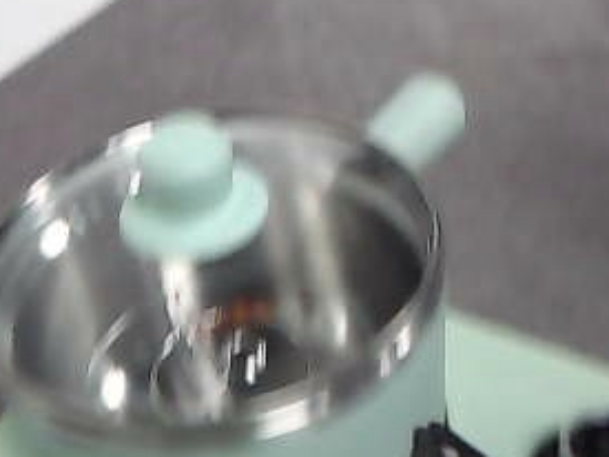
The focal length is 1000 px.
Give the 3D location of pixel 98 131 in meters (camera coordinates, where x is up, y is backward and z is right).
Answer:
(0.066, -0.680, -0.141)

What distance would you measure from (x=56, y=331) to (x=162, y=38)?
46.3 centimetres

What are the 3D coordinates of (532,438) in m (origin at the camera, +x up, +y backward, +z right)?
(-0.074, -0.369, 0.080)

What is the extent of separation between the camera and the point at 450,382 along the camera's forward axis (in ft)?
1.296

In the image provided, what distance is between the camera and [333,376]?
0.931 ft

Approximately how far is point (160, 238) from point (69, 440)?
6.9 centimetres

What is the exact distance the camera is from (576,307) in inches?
19.78

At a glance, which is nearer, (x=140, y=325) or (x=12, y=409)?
(x=12, y=409)

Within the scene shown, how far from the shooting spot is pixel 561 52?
2.259 ft

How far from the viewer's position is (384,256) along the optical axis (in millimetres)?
364

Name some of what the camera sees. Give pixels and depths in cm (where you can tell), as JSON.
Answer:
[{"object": "clear glass lid", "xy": [202, 269]}, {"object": "mint knob", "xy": [193, 185], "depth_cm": 30.7}]

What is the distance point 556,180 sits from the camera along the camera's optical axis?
0.582 m

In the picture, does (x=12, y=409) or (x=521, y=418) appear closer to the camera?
(x=12, y=409)

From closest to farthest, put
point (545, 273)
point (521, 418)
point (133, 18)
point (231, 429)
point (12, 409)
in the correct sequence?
point (231, 429)
point (12, 409)
point (521, 418)
point (545, 273)
point (133, 18)

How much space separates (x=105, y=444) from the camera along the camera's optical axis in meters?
0.283

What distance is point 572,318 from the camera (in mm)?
497

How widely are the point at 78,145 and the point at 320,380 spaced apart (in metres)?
0.428

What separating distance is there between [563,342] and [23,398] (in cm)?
27.8
